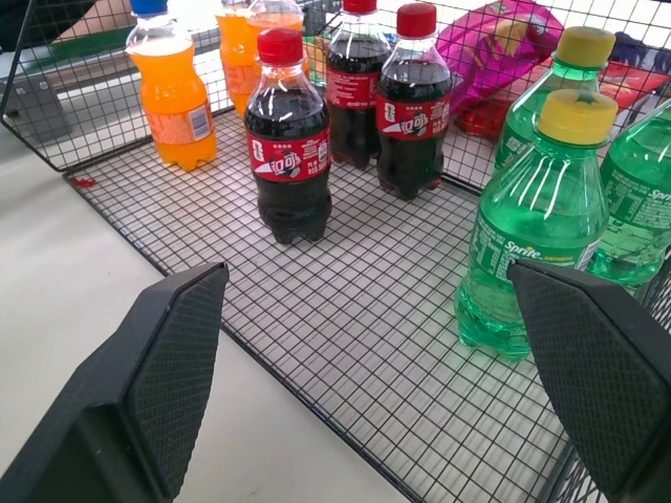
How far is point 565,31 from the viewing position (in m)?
0.253

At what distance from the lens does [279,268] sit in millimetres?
332

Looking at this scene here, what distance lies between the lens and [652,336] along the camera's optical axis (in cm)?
6.5

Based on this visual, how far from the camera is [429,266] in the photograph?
0.337 m

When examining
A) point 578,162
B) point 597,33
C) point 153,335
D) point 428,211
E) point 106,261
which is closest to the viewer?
point 153,335

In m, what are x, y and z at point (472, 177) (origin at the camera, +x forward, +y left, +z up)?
(0.421, -0.142, 0.073)

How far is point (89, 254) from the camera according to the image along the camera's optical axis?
0.344 meters

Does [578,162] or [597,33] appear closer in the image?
[578,162]

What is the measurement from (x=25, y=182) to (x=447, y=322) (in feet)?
1.417

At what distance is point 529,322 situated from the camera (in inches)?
3.72

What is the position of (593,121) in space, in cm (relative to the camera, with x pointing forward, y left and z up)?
(17.9, -11.3, 5.6)

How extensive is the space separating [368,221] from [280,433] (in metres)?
0.201

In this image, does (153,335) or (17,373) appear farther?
(17,373)

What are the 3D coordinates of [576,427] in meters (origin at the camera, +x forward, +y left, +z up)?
(0.076, -0.045, -0.033)

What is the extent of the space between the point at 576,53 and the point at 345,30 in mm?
191

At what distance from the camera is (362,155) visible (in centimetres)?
41.7

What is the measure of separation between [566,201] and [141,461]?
201 mm

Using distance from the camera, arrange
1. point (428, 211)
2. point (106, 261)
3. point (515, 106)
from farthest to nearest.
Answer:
point (428, 211), point (106, 261), point (515, 106)

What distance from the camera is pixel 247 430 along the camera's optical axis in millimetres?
235

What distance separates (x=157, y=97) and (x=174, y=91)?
0.016 m

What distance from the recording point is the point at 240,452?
22.6 centimetres

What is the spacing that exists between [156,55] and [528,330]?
0.383m
